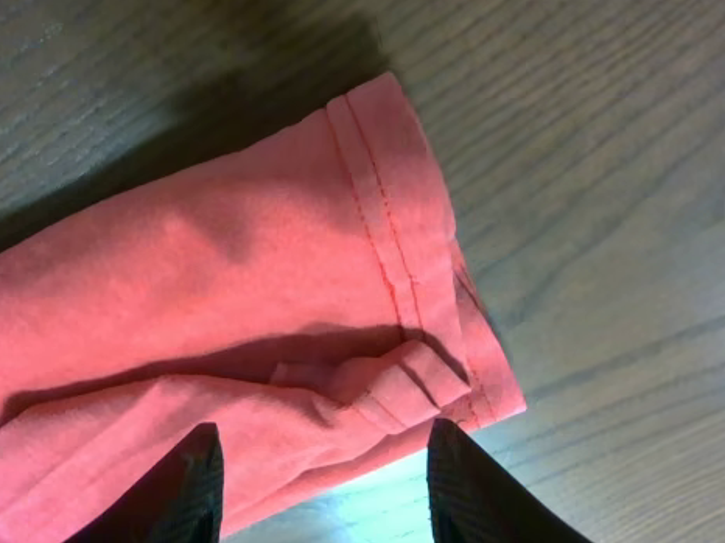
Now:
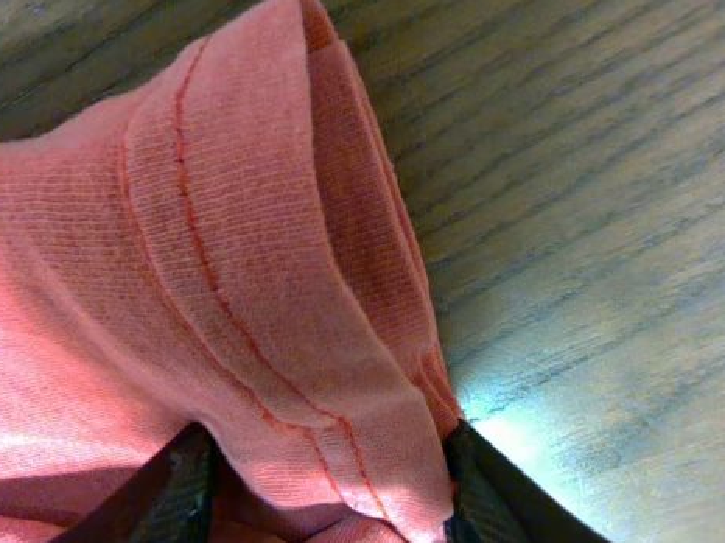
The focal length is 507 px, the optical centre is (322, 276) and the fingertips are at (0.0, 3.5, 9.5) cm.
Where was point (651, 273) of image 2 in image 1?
[531, 211]
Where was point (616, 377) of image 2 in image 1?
[517, 270]
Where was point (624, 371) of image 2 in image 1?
[521, 266]
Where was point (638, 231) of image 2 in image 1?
[523, 189]
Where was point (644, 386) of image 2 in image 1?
[532, 274]
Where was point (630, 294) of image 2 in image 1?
[522, 223]
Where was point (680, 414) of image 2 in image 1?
[552, 288]
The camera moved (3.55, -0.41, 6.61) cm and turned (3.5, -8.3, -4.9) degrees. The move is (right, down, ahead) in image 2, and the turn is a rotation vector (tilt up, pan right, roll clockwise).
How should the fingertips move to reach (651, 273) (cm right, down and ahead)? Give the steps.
Match in image 1: (531, 211)
Lens distortion: small
Without the rotation = (531, 211) rotated by (-3.5, 8.3, 4.9) degrees = (626, 261)
Disparity in x = 626 - 651 = -25 px
Pixels from centre = 626 - 322 = 304 px
Depth = (focal length · move right - pixels from centre · move ahead) / disparity = (507 · 3.55 - 304 · 6.61) / (-25) = (1799.85 - 2009.44) / (-25) = -209.59 / (-25) = 8.4 cm
Right of the camera = (x - centre x) · depth / focal length = (651 - 322) · 8.4 / 507 = 5.5 cm
Down from the camera = (y - centre y) · depth / focal length = (273 - 276) · 8.4 / 507 = 0.0 cm
Offset = (right, down, depth) - fingertips = (5.5, 0.0, 8.4) - (0.0, 3.5, 9.5) = (5.5, -3.5, -1.1) cm
Is that point where the fingertips would close? no
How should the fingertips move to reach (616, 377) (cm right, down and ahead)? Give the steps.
Match in image 1: (517, 270)
Lens distortion: small
Without the rotation = (517, 270) rotated by (-3.5, 8.3, 4.9) degrees = (606, 323)
Disparity in y = 323 - 377 = -54 px
Pixels from centre = 323 - 276 = 47 px
Depth = (focal length · move down - pixels from centre · move ahead) / disparity = (507 · (-0.41) - 47 · 6.61) / (-54) = (-207.87 - 310.67) / (-54) = -518.54 / (-54) = 9.6 cm
Right of the camera = (x - centre x) · depth / focal length = (616 - 322) · 9.6 / 507 = 5.6 cm
Down from the camera = (y - centre y) · depth / focal length = (377 - 276) · 9.6 / 507 = 1.9 cm
Offset = (right, down, depth) - fingertips = (5.6, 1.9, 9.6) - (0.0, 3.5, 9.5) = (5.6, -1.6, 0.1) cm
Is that point where the fingertips would close? no
